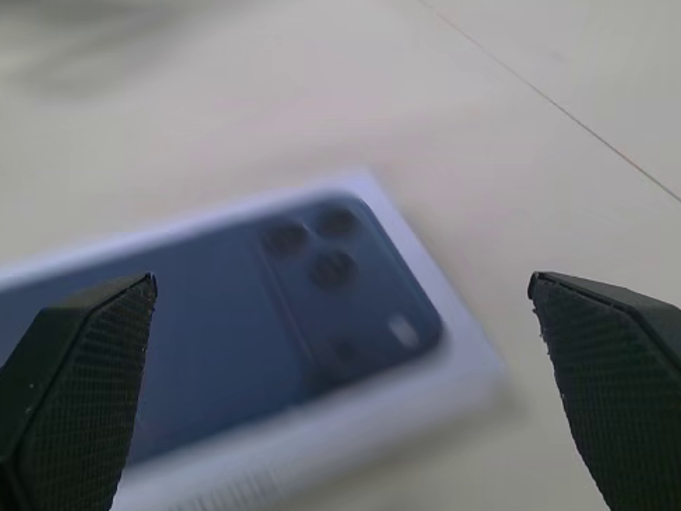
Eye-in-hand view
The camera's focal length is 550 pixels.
I need the actual distance from pixel (420, 17) to pixel (117, 295), not the on-screen one.
32.2 cm
Estimate the camera's range to pixel (117, 295).
8.3 cm
Could you estimate how far pixel (337, 236) is from the camera?
21.4 cm
